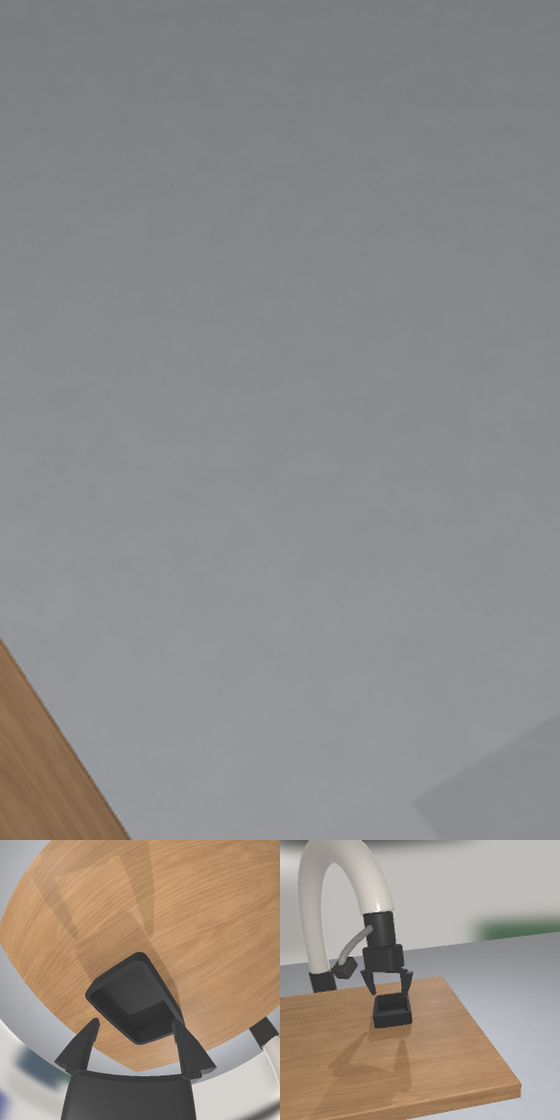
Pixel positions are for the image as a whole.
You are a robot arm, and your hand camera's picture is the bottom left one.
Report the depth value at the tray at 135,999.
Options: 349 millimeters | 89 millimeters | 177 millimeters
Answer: 177 millimeters
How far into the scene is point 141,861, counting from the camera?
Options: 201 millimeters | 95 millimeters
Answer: 95 millimeters
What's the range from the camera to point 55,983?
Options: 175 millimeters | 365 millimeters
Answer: 175 millimeters
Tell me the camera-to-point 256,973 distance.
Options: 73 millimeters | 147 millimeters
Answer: 147 millimeters
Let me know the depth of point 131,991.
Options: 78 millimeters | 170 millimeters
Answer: 170 millimeters
